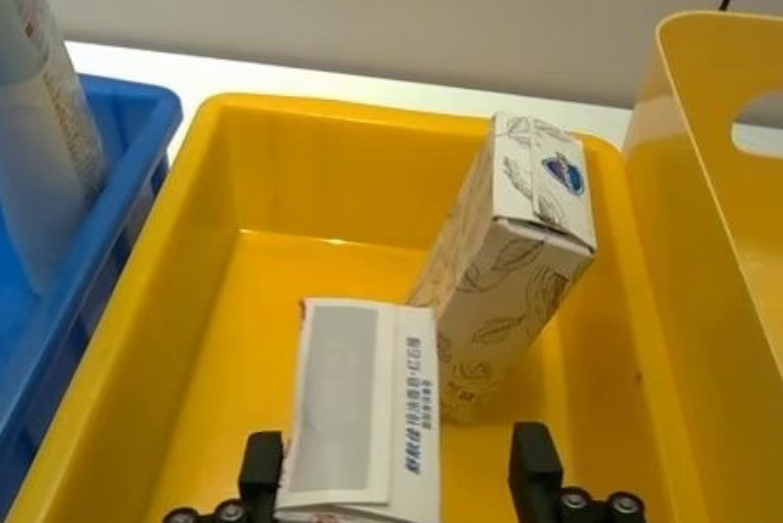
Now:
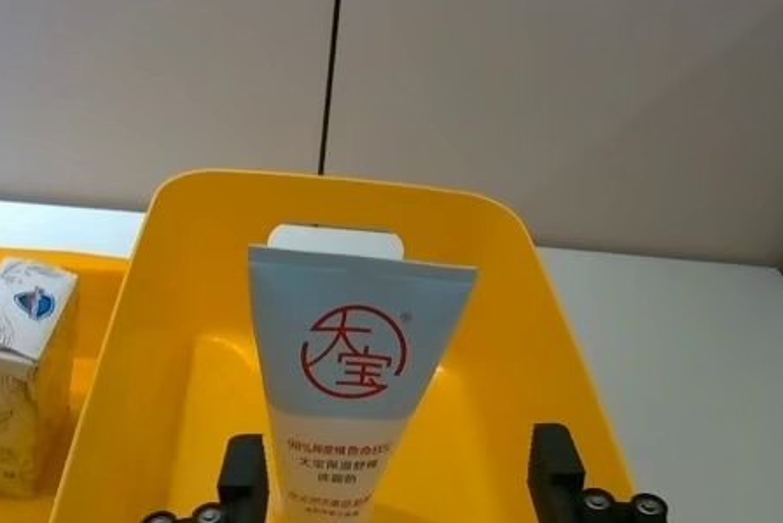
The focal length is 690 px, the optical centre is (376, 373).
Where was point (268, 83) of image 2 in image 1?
out of view
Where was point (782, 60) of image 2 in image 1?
out of view
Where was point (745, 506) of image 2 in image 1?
out of view
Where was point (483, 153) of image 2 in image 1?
out of view
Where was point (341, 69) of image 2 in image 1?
out of view
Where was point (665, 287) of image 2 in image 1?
out of view
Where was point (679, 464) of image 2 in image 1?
out of view
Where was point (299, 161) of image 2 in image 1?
hidden
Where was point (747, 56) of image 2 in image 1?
out of view
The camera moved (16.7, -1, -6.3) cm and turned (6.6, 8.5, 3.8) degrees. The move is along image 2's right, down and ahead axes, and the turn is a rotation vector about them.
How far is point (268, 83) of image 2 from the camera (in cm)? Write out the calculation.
Same point in image 1: out of view, so can't triangulate
Depth by eye ≈ 45.8 cm
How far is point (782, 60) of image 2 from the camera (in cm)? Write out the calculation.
Same point in image 1: out of view, so can't triangulate
Depth by eye ≈ 44.2 cm
